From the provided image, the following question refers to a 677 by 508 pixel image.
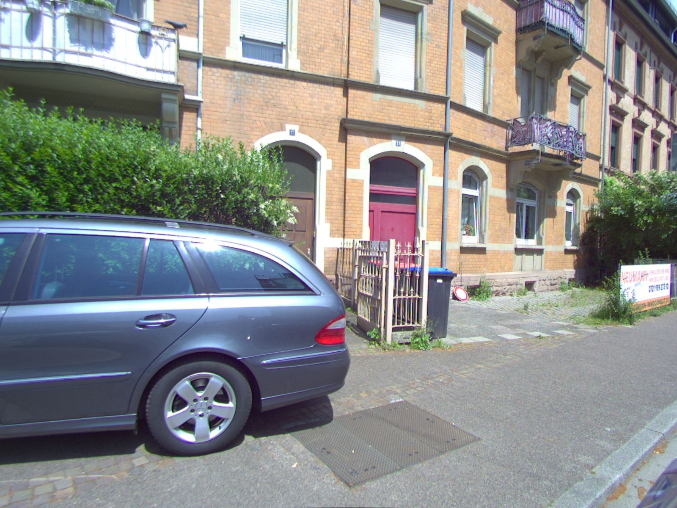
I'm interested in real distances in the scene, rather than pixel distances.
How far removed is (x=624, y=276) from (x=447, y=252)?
3.75 meters

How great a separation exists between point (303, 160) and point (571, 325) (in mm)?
6226

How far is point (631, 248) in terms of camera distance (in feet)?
47.2

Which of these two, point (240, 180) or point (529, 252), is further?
point (529, 252)

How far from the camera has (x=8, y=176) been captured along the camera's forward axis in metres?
4.02

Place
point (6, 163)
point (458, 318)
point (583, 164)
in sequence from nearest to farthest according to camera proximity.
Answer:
point (6, 163)
point (458, 318)
point (583, 164)

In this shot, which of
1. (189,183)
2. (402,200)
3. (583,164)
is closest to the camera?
(189,183)

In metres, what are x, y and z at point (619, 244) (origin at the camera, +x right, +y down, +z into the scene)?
(10.30, -0.32, 15.03)

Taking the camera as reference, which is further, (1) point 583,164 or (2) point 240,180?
(1) point 583,164

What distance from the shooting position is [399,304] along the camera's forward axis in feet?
21.0

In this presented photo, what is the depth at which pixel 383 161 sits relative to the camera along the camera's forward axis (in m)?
11.6

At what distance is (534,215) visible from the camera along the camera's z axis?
1375 cm

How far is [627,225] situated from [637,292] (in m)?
7.44

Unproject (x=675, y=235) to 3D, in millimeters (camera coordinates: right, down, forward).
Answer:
(10727, -580, 12999)

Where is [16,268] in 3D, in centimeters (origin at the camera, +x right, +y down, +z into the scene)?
(-185, 8, 248)

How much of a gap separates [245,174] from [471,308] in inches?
241

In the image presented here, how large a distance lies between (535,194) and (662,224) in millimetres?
4160

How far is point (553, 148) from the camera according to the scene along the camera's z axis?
1351 centimetres

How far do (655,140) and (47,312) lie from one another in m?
24.7

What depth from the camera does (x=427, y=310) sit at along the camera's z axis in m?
5.97

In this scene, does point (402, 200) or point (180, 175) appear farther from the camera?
point (402, 200)

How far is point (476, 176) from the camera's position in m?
11.5

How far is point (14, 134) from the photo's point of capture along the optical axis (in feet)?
13.6
